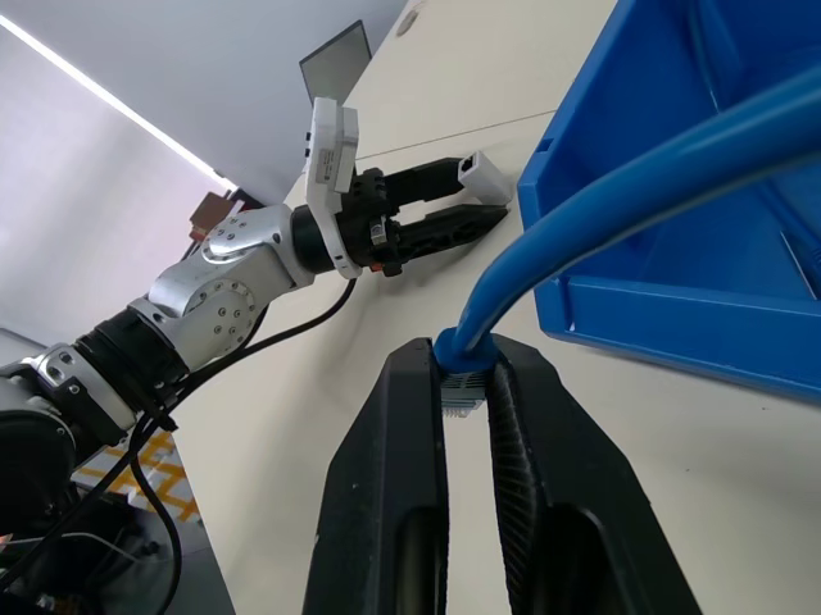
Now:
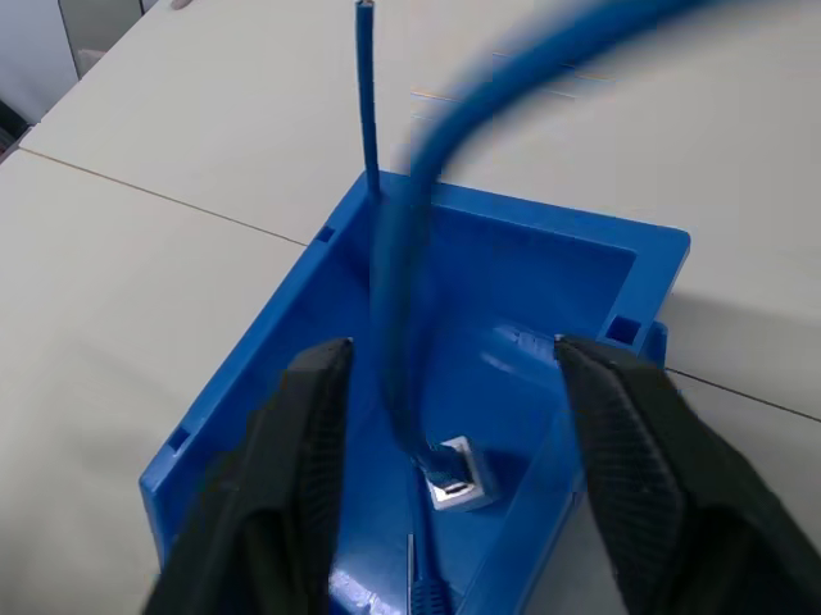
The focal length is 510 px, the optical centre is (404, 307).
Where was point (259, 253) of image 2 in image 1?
[522, 138]
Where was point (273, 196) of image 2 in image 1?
[524, 96]
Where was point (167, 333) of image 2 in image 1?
hidden
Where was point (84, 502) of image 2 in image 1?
hidden
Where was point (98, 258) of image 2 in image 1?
hidden
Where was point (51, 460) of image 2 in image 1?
[368, 347]
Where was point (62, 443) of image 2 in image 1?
[373, 334]
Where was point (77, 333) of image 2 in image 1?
hidden
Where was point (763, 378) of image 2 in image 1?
out of view
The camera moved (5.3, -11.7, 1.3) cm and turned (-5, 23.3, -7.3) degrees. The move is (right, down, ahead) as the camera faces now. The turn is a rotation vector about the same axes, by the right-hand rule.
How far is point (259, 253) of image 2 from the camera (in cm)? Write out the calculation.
In image 1: (522, 138)
Lens distortion: small
Corrected for the turn = (522, 138) rotated by (5, -23.3, 7.3) degrees = (336, 94)
Disparity in y = 94 - 253 = -159 px
Pixels from centre = 94 - 307 = -213 px
Depth = (focal length · move down - pixels from centre · move ahead) / disparity = (510 · (-11.7) - (-213) · 1.3) / (-159) = (-5967 - (-276.9)) / (-159) = -5690.1 / (-159) = 35.8 cm
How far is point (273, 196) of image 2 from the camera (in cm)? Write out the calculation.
In image 1: (524, 96)
Lens distortion: small
Corrected for the turn = (524, 96) rotated by (5, -23.3, 7.3) degrees = (344, 51)
Disparity in y = 51 - 196 = -145 px
Pixels from centre = 51 - 307 = -256 px
Depth = (focal length · move down - pixels from centre · move ahead) / disparity = (510 · (-11.7) - (-256) · 1.3) / (-145) = (-5967 - (-332.8)) / (-145) = -5634.2 / (-145) = 38.9 cm
